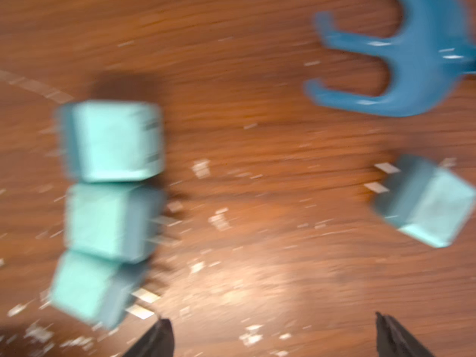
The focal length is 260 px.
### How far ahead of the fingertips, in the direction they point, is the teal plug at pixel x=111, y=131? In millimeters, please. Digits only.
80

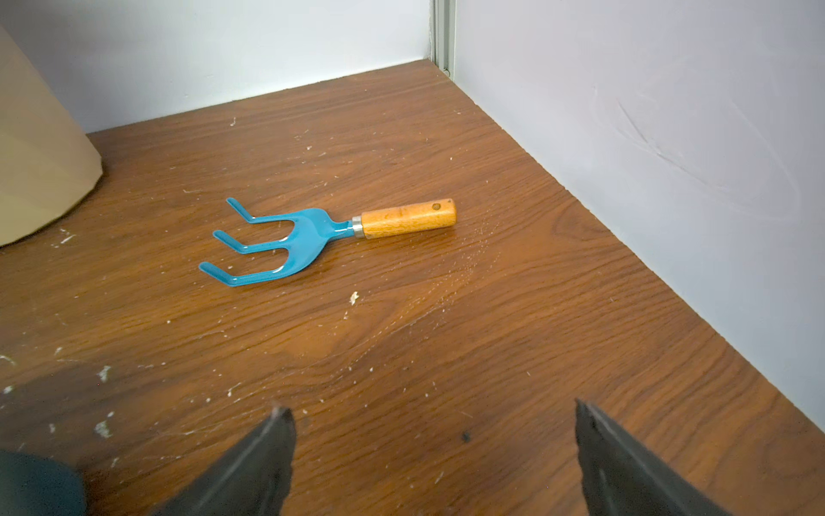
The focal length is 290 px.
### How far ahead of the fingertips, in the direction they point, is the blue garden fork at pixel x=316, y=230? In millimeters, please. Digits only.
178

